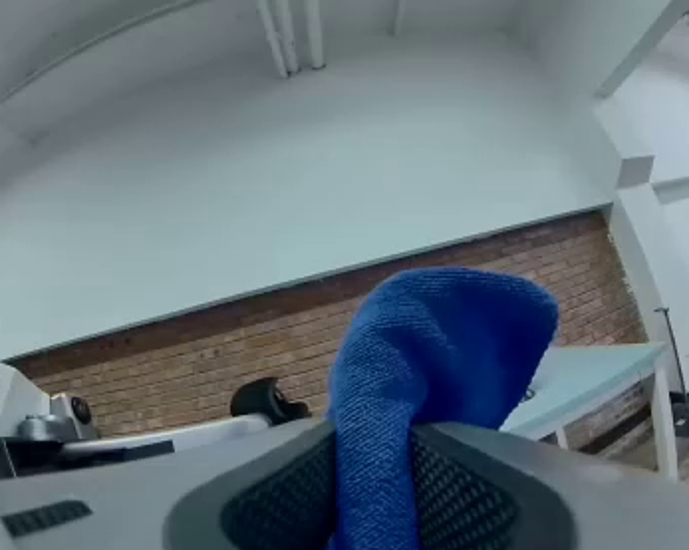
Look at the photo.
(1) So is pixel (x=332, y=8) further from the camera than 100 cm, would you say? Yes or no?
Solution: Yes
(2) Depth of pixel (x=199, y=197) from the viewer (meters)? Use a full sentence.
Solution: The camera sees pixel (x=199, y=197) at a depth of 1.569 m.
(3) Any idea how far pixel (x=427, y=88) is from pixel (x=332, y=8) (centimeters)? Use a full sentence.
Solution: The real-world distance between pixel (x=427, y=88) and pixel (x=332, y=8) is approximately 87.0 cm.
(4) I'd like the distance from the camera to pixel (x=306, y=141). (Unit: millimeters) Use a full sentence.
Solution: Pixel (x=306, y=141) lies at roughly 1637 mm from the camera.
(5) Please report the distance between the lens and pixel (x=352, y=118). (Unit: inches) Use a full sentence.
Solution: The camera is separated from pixel (x=352, y=118) by 65.9 in.
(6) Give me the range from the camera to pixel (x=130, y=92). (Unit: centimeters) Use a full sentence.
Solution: Pixel (x=130, y=92) appears at a camera distance of 180.0 cm.
